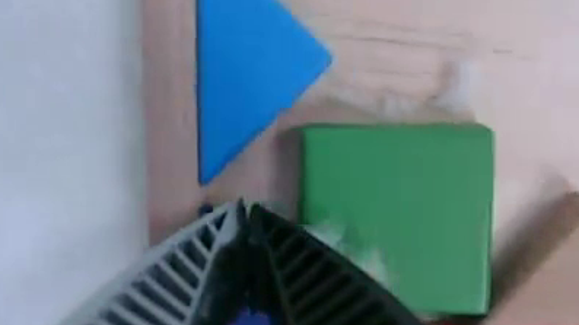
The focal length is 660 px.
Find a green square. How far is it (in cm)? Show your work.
Pixel: (407, 188)
Edges: (302, 220), (490, 220)
Size in the image = 490 − 302 = 188 px
Real size ≈ 3.4 cm
Distance from the camera = focal length × real size ÷ size in the image = 660 × 3.4 ÷ 188 = 11.9 cm
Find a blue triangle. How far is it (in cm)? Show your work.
Pixel: (258, 63)
Edges: (197, 54), (328, 53)
Size in the image = √((328 − 197)² + (54 − 53)²) = 131 px
Real size ≈ 2.3 cm
Distance from the camera = focal length × real size ÷ size in the image = 660 × 2.3 ÷ 131 = 11.6 cm
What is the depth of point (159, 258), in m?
0.10
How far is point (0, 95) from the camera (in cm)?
12.8
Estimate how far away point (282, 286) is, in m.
0.10
